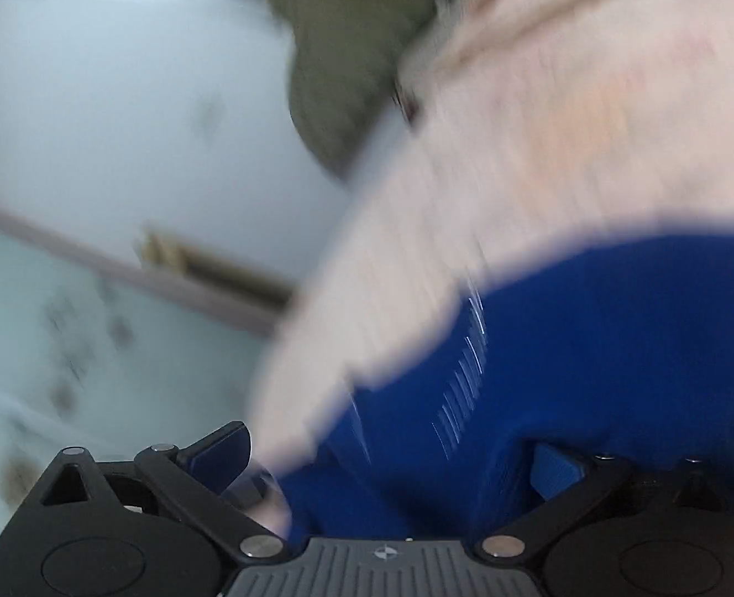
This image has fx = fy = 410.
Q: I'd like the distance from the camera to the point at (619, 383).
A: about 0.134 metres
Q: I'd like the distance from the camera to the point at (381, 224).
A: about 0.522 metres
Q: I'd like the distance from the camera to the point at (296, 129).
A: about 1.308 metres
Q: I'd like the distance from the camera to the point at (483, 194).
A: about 0.304 metres
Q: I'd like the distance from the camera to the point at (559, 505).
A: about 0.064 metres
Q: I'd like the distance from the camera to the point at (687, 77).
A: about 0.137 metres
